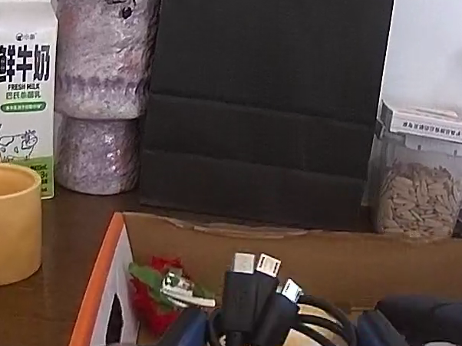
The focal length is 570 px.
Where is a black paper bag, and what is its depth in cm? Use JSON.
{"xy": [272, 69], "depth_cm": 61.7}
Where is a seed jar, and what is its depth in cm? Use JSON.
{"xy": [421, 175], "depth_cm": 64.4}
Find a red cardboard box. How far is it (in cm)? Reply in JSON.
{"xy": [91, 322], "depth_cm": 27.5}
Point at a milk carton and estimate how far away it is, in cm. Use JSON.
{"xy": [18, 87], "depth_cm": 55.7}
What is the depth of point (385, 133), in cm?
62.9
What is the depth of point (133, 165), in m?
0.67
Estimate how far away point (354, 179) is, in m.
0.64
